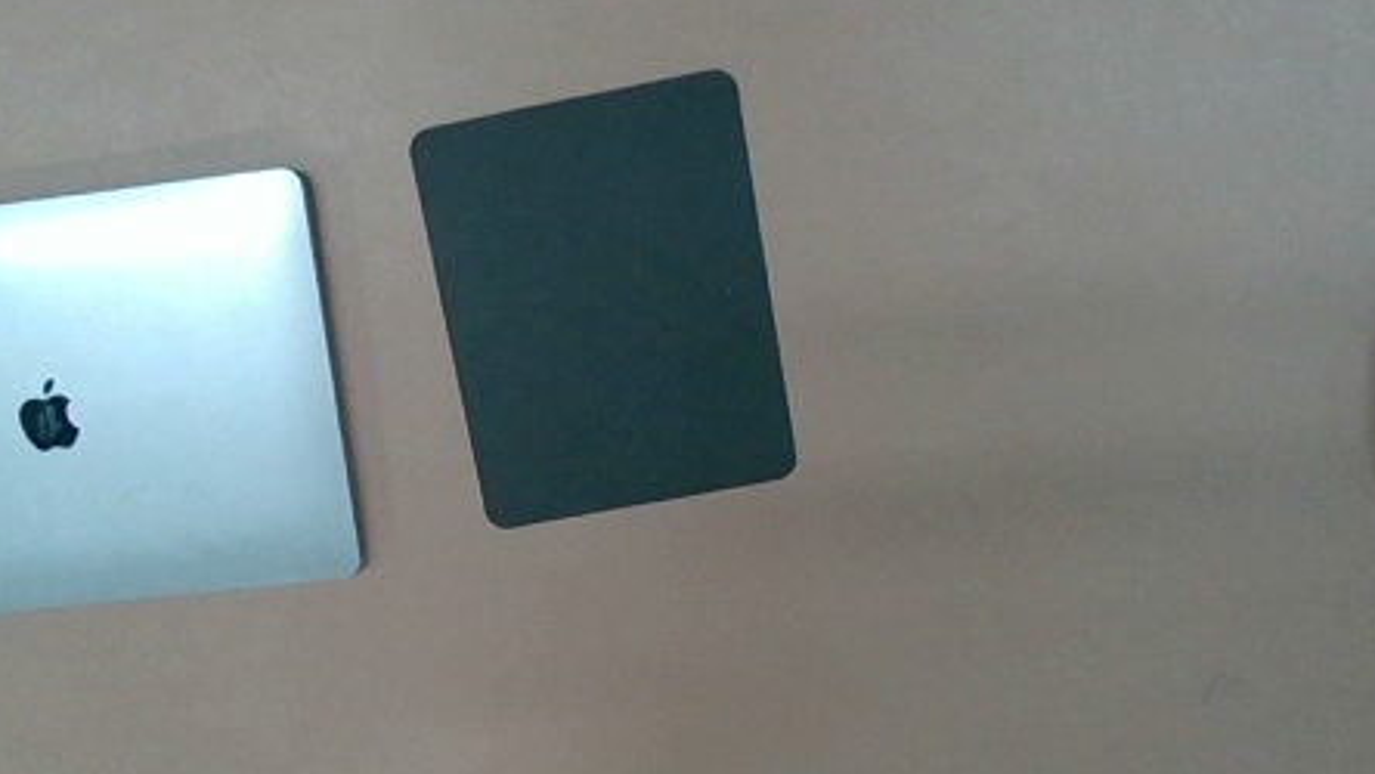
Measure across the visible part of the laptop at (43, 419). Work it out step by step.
True size ≈ 21.1 cm
Endpoints: (16, 205), (67, 605)
Size in pixels = √((67 − 16)² + (605 − 205)²) = 403 px
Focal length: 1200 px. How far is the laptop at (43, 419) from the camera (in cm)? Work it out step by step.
Distance = focal length × true size / size in pixels = 1200 × 21.1 / 403 = 62.8 cm
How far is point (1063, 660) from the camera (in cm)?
64.5
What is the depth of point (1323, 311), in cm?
60.4
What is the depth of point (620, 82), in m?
0.590
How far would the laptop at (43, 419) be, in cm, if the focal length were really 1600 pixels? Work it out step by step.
Distance = focal length × true size / size in pixels = 1600 × 21.1 / 403 = 83.8 cm
